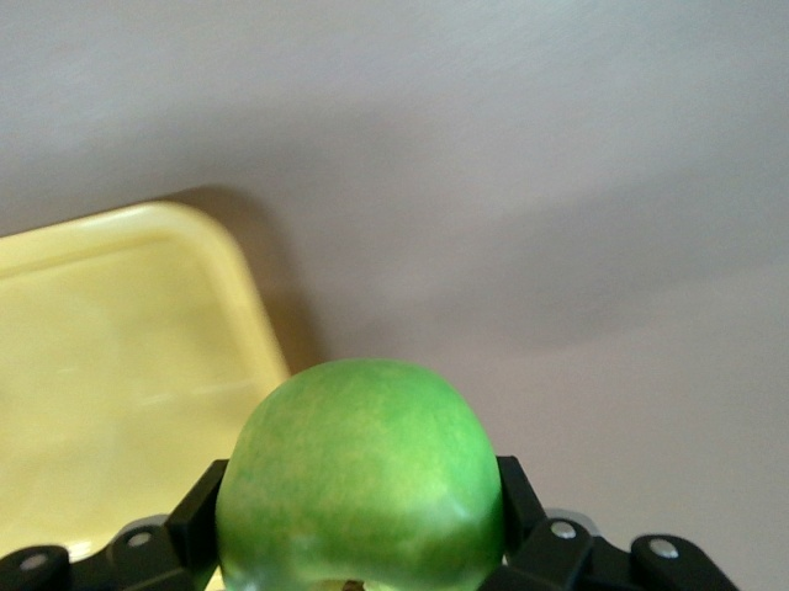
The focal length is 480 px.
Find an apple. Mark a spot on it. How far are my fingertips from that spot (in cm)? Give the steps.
Where the fingertips would meet: pixel (366, 470), depth ≈ 16.4 cm
Apple: pixel (360, 480), depth ≈ 10.9 cm
Ahead = object depth - fingertip depth = 10.9 - 16.4 = -5.5 cm
Right of the fingertips ≈ 0.2 cm
Down from the fingertips ≈ -1.8 cm
Distance = √(ahead² + right² + down²) = √((-5.5)² + 0.2² + (-1.8)²) = 5.8 cm
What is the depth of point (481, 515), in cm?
11.7
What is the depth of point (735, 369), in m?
0.293
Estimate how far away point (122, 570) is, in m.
0.096
